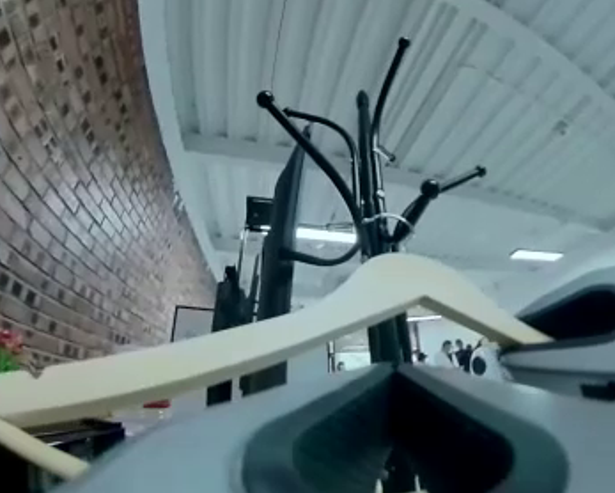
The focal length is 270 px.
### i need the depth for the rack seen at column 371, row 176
0.379 m.

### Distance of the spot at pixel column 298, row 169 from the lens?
0.477 m.

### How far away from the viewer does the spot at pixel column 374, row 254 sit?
0.314 m.

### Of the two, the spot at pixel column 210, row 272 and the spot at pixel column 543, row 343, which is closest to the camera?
The spot at pixel column 543, row 343.

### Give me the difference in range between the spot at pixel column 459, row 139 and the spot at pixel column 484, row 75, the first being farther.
0.502 m.

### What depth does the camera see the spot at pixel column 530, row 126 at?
1.512 m.

